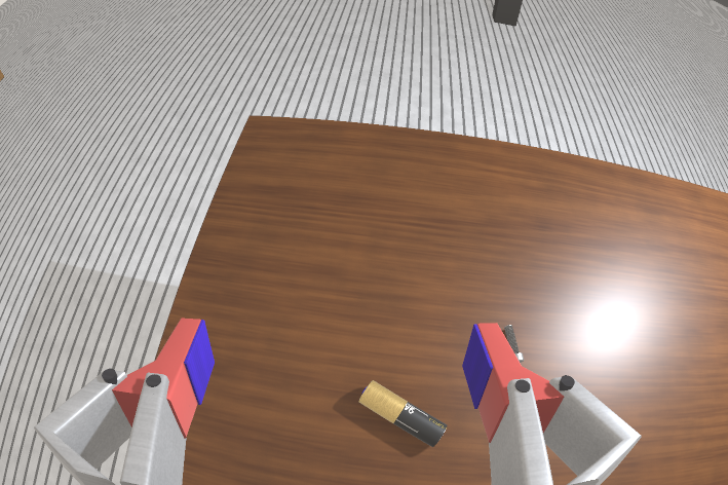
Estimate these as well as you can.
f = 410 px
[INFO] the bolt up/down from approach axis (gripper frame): 13.9cm down
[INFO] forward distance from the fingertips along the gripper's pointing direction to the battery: 8.9cm
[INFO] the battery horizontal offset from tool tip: 4.7cm right
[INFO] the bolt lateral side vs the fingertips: Right
